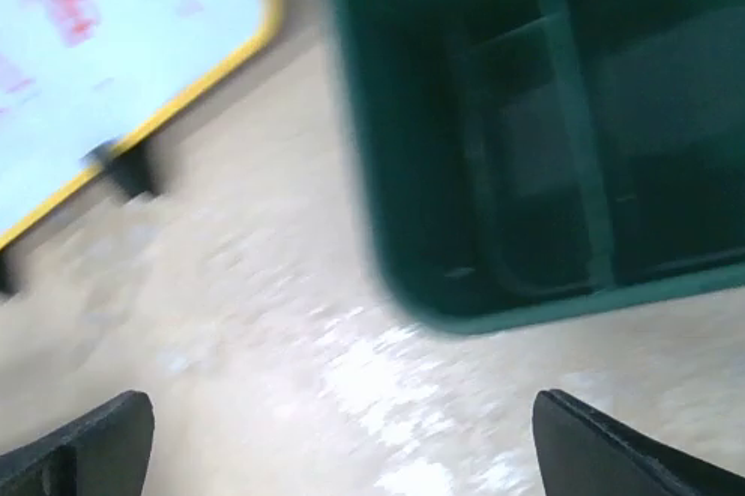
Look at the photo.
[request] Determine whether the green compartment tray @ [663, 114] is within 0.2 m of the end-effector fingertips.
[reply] Yes
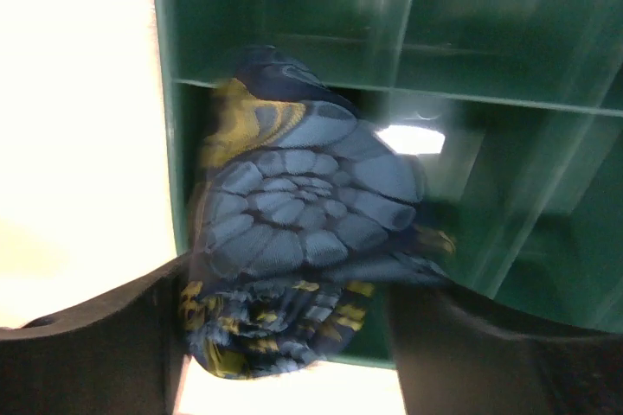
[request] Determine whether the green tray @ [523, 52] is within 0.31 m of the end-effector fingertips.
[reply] Yes
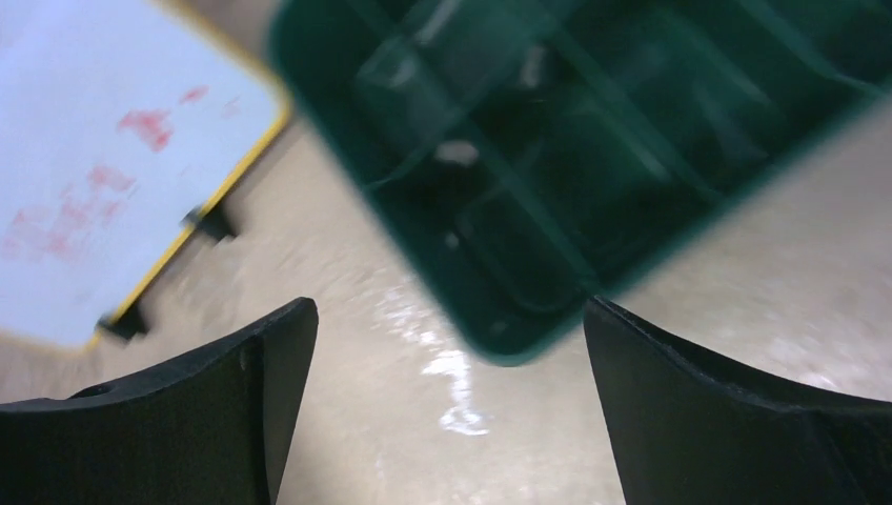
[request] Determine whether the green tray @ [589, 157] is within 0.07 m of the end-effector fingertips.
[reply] No
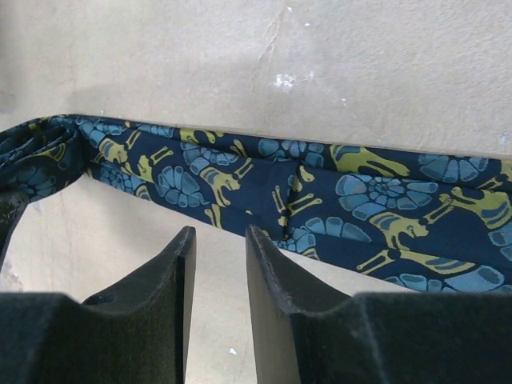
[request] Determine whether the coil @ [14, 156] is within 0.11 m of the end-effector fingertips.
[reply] No
